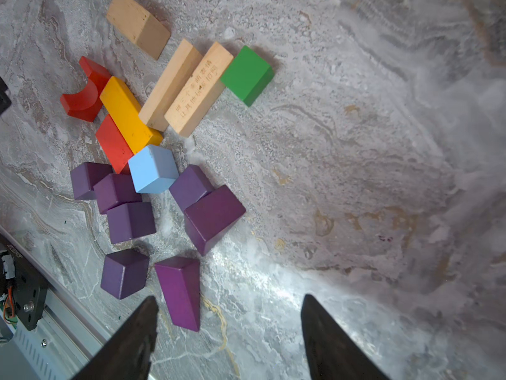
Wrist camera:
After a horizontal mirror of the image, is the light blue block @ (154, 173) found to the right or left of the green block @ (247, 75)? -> Right
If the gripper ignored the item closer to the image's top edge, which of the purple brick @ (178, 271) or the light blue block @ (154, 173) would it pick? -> The purple brick
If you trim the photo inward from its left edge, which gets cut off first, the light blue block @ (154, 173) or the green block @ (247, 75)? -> The light blue block
